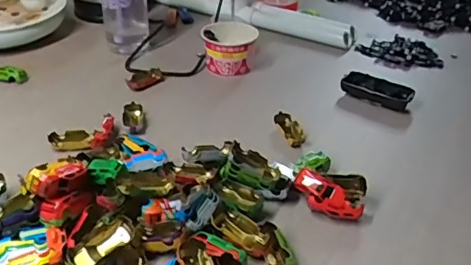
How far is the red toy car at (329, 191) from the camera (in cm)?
56.1
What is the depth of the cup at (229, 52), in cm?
85.2
